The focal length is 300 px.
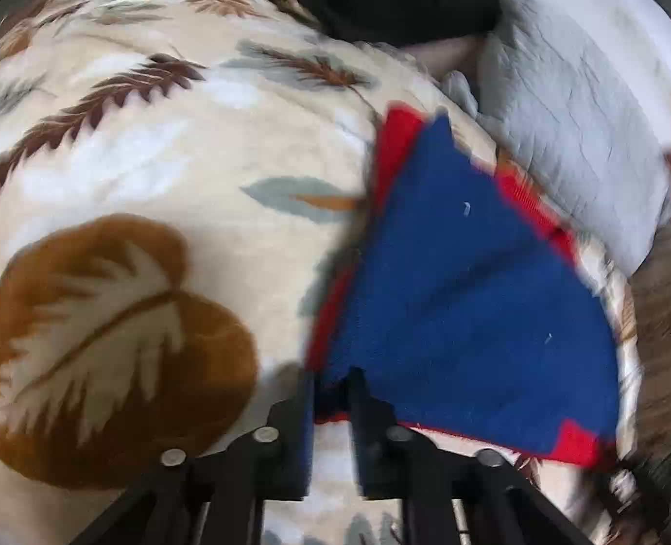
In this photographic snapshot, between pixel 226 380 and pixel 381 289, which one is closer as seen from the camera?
pixel 226 380

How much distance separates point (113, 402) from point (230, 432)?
46 millimetres

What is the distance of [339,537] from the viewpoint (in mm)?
90

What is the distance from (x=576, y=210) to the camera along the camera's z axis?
35.8cm

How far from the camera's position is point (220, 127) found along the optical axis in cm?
15.6

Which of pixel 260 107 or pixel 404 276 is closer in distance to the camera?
pixel 404 276

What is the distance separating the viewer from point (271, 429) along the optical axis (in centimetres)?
7.4

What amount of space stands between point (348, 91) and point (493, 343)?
9.43 inches

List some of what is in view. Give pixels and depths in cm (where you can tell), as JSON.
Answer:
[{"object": "leaf-patterned blanket", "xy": [143, 172], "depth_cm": 12.0}, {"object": "grey quilted pillow", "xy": [579, 128]}]

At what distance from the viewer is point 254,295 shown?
12.3cm

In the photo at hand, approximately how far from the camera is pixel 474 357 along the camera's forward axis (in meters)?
0.15

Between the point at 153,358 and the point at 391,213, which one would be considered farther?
the point at 391,213

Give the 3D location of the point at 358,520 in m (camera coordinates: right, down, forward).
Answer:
(0.011, 0.108, 0.098)

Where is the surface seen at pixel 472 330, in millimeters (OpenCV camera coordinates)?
(77, 31, 155)

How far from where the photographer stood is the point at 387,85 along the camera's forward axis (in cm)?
29.0

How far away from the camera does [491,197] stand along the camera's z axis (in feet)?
0.78

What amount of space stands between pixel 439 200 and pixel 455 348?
9.9 centimetres

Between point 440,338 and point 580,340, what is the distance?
0.19 metres
